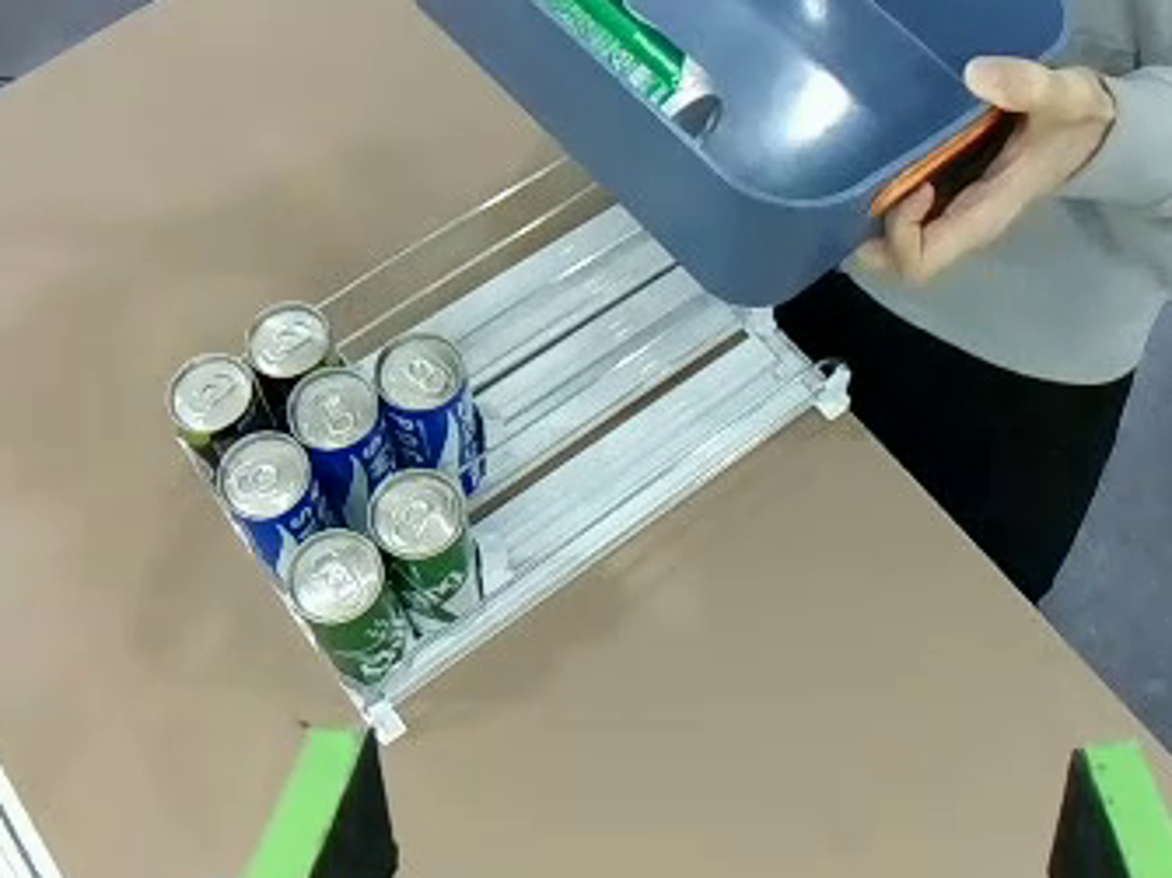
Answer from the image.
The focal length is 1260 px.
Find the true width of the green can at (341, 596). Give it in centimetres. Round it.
5
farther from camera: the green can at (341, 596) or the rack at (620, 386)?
rack
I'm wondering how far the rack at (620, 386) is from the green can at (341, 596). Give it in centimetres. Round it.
28
